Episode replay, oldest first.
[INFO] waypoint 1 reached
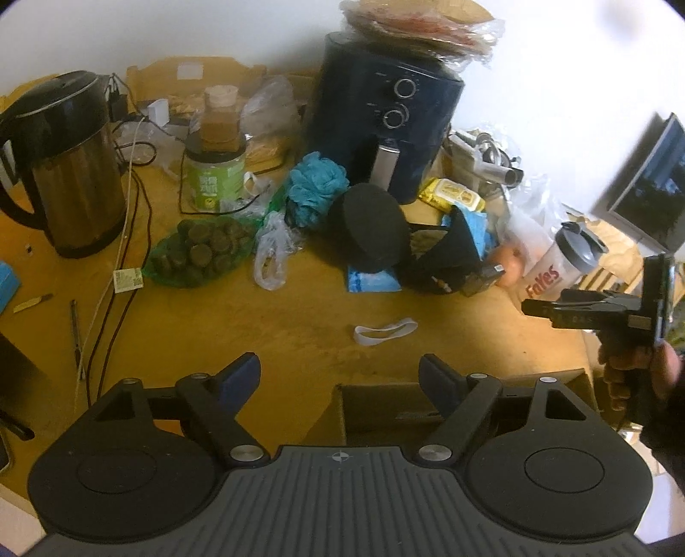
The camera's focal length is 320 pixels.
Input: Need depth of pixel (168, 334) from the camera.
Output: Depth: 33.6 cm.
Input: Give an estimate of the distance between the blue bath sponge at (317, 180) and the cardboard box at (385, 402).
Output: Roughly 32.2 cm in a straight line.
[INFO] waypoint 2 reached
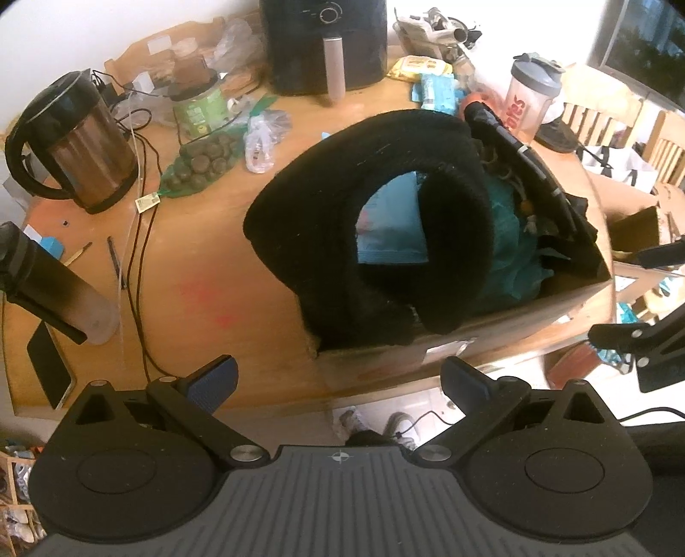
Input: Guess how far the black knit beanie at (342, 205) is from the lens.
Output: That's 10.6 cm.
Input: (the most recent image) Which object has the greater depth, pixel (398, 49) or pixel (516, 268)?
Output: Pixel (398, 49) is deeper.
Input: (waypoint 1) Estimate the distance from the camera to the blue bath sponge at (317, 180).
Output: I'd say 43.0 cm.
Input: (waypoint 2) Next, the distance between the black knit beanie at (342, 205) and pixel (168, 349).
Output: roughly 33.5 cm
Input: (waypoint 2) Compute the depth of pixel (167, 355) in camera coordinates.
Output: Looks like 34.1 cm.
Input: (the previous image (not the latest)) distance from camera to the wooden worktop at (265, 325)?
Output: Somewhere near 37.8 cm.
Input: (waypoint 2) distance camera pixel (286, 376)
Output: Roughly 33.1 cm from the viewpoint.
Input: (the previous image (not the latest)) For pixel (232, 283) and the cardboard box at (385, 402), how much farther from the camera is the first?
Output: Just about 19.0 cm.
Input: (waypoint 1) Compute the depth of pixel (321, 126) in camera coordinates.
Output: 46.0 cm from the camera.
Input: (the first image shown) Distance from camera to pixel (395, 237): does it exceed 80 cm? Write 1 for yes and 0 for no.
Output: 0
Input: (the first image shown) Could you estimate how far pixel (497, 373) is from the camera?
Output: 41.3 cm or so.
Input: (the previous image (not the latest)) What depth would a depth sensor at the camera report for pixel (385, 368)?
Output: 38.0 cm from the camera.
